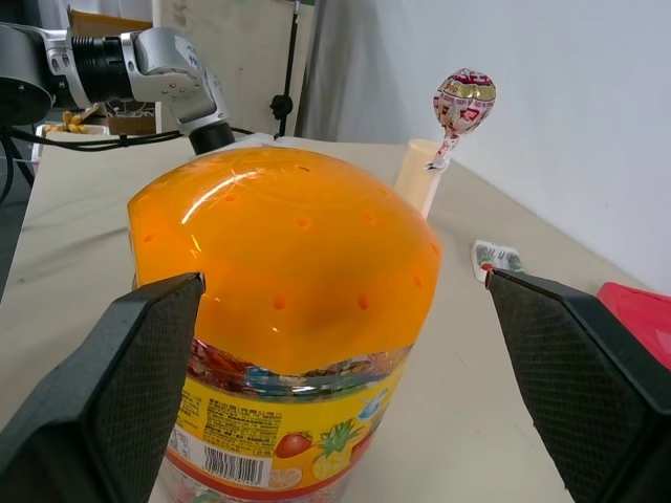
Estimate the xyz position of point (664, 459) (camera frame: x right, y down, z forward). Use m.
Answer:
(0.046, 0.028, 0.055)

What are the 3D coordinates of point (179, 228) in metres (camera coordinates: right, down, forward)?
(-0.053, -0.008, 0.149)

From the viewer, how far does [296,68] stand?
1.187m

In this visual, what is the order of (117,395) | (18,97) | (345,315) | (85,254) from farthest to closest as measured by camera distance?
(85,254) > (18,97) > (345,315) > (117,395)

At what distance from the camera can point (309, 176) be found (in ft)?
0.582

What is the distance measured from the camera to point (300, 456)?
6.93 inches

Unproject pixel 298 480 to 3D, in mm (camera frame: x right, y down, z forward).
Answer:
(-13, 104, 187)

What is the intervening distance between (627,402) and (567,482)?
0.022 meters

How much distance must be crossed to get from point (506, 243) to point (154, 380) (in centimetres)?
63.4

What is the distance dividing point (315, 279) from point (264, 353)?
3.0 centimetres

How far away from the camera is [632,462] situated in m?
0.058

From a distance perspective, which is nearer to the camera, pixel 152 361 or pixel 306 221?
pixel 152 361

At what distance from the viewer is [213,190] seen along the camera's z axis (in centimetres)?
16.3

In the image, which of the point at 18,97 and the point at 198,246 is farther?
the point at 18,97

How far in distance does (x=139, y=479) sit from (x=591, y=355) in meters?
0.075

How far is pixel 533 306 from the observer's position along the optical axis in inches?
3.28

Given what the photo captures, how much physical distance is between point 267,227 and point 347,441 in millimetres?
105

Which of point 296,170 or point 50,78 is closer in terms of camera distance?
point 296,170

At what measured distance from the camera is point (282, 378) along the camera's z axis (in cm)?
14.9

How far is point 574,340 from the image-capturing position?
0.228ft

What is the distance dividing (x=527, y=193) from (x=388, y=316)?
2.379 feet

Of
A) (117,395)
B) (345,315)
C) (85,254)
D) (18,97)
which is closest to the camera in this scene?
(117,395)

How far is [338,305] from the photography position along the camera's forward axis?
0.456ft
